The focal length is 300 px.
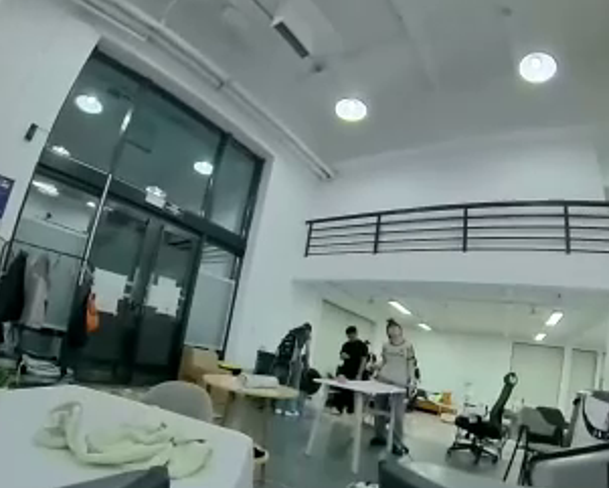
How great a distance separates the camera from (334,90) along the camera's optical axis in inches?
205.00

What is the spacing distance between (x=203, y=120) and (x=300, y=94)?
1.730 metres

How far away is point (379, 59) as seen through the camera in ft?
14.922

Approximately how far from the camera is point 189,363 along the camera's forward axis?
12.693 feet

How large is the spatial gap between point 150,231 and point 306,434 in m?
3.360

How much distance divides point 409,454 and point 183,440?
128.87 inches

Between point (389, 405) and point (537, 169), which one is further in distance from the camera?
point (537, 169)

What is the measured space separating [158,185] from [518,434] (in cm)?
532.0

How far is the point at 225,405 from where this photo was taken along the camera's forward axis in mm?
3447

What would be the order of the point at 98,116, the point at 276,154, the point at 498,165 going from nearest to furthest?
the point at 98,116 < the point at 498,165 < the point at 276,154

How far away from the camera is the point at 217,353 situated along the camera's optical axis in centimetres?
465.9

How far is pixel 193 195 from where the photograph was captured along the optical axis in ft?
15.434

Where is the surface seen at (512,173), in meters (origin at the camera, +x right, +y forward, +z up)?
(3.196, 4.407, 1.219)

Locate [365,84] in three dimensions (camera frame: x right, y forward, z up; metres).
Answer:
(1.004, 4.981, 2.653)

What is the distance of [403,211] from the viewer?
5.137 m

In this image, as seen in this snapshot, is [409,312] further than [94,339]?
Yes

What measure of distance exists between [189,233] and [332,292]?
307.1 cm

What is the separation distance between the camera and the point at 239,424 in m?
2.829

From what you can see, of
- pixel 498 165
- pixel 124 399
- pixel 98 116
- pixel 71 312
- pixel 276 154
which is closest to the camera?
pixel 124 399

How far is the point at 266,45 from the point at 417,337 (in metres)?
6.600

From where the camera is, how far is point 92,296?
294.7 centimetres

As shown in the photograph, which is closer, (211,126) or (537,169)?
(537,169)

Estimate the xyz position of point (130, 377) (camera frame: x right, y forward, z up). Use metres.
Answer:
(-2.349, 3.415, -1.712)
